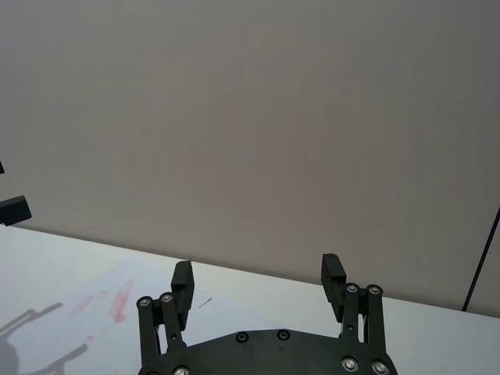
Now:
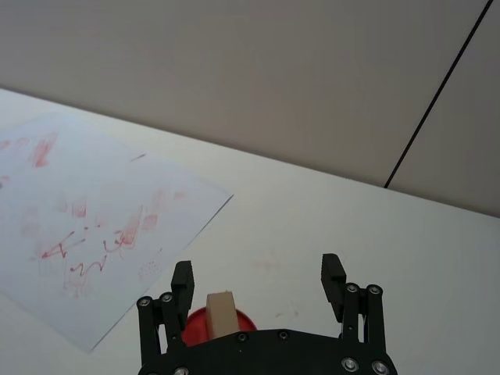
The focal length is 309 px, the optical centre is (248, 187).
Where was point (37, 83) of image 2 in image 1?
[114, 233]
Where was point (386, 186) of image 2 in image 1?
[464, 310]
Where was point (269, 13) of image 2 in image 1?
[319, 166]
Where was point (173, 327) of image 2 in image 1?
on the gripper
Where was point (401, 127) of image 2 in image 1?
[467, 252]
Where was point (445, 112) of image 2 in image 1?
out of view
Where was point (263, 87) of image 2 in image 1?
[319, 225]
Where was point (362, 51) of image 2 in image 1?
[412, 188]
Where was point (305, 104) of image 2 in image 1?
[361, 237]
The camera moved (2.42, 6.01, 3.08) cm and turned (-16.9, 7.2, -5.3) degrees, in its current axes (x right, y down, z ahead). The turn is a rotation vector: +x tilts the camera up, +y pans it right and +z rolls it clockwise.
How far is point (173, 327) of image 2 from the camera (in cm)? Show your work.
In image 1: it moves with the camera, so can't triangulate
Depth ≈ 13.3 cm
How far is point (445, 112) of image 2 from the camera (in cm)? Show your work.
In image 1: out of view, so can't triangulate
Depth ≈ 36.1 cm
